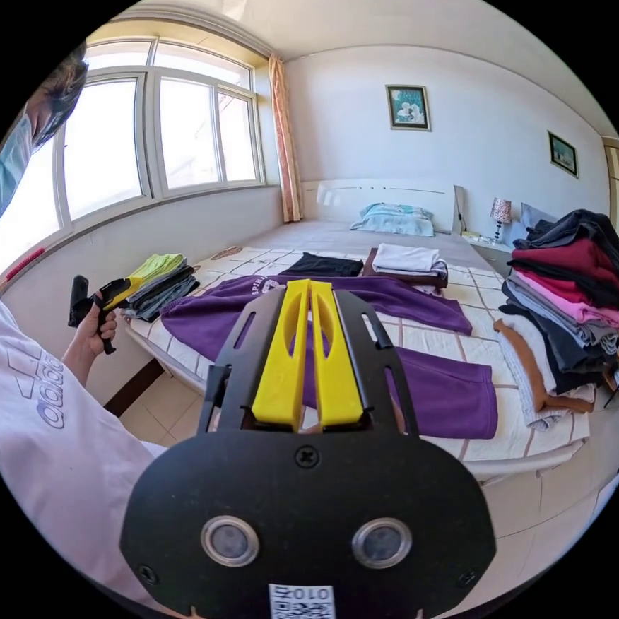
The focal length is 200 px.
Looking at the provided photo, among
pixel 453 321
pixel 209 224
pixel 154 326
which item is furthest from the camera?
pixel 209 224

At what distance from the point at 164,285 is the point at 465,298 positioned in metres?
1.306

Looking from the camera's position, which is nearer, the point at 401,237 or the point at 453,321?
the point at 453,321

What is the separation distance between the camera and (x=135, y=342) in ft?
3.339

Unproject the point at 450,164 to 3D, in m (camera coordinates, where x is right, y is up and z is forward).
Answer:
(1.510, 1.551, 1.458)

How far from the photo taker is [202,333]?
587 mm

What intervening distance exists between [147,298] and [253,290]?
1.621ft

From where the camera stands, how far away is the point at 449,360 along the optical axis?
0.401 metres

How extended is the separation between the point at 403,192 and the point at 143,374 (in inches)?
115.47

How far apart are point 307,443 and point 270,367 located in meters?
0.034

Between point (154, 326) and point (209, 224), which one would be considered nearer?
point (154, 326)

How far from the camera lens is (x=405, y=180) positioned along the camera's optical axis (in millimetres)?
1756

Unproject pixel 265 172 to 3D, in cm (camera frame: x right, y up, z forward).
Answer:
(-54.0, 166.3, 205.3)

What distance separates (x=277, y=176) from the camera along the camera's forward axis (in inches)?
80.30

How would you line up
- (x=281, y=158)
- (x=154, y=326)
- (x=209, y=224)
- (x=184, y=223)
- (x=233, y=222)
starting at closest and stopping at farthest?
(x=154, y=326)
(x=184, y=223)
(x=209, y=224)
(x=233, y=222)
(x=281, y=158)

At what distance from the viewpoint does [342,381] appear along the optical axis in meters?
0.070

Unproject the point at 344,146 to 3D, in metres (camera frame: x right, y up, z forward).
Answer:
(0.397, 1.861, 1.801)

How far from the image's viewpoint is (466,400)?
31.4 cm

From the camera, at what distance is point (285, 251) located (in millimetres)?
1287

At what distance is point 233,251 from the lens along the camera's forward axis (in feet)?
4.697

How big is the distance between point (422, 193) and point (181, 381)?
2.821 metres

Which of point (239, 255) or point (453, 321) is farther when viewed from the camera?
point (239, 255)

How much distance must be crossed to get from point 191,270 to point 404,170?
2254 mm
